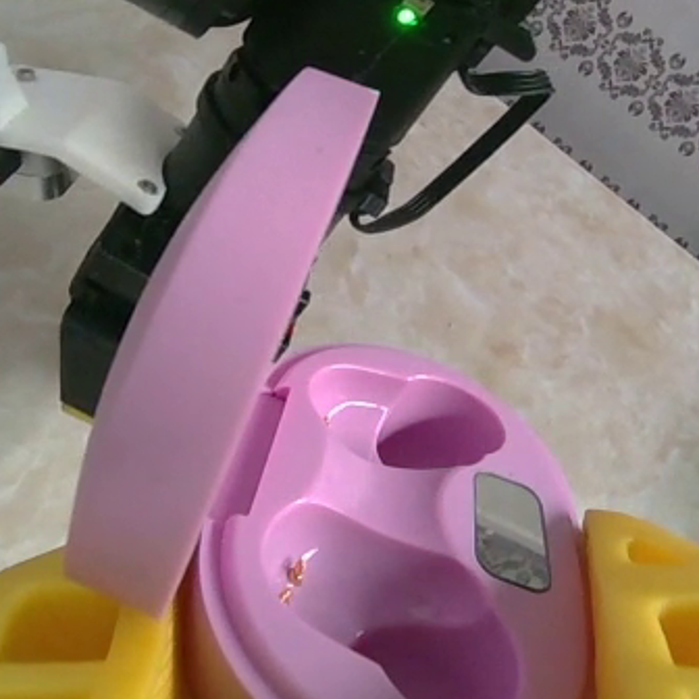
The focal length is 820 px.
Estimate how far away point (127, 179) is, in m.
0.24
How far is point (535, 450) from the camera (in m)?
0.10
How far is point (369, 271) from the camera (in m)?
0.50
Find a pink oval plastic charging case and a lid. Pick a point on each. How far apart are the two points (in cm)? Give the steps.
Pink oval plastic charging case: pixel (385, 598), depth ≈ 8.0 cm
Lid: pixel (219, 300), depth ≈ 6.0 cm
Gap in the image plane ≈ 3.2 cm
Depth gap = 8.0 - 6.0 = 2.0 cm
Total distance = sqrt(gap in the image plane^2 + depth gap^2) = sqrt(3.2^2 + 2.0^2) = 3.8 cm
